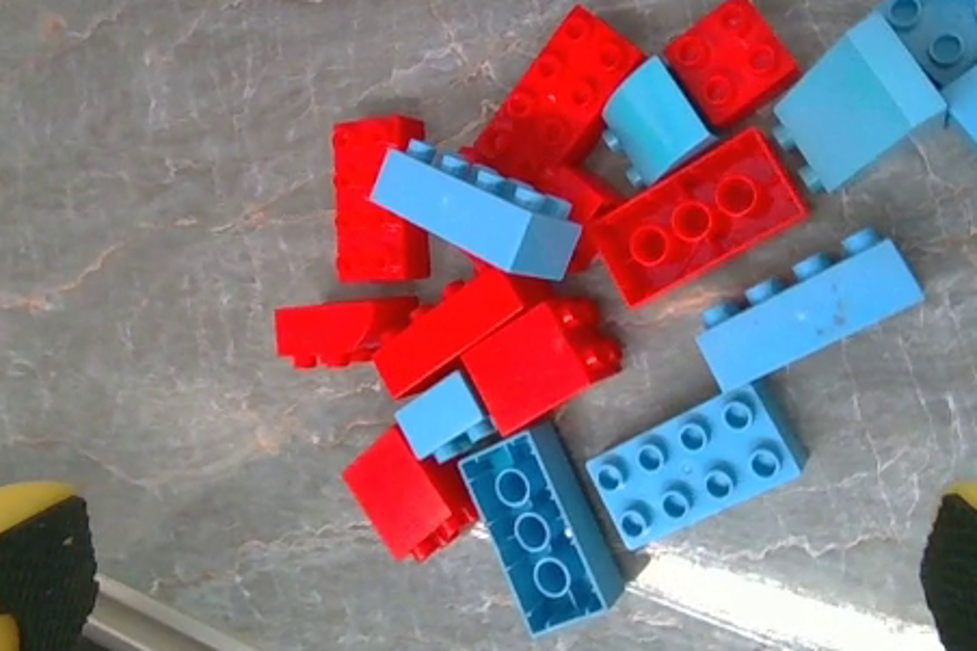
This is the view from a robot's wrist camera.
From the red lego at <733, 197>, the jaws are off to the left as seen in the photo.
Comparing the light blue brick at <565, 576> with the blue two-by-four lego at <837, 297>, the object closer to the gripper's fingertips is the blue two-by-four lego.
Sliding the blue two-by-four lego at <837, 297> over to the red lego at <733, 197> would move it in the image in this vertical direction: up.
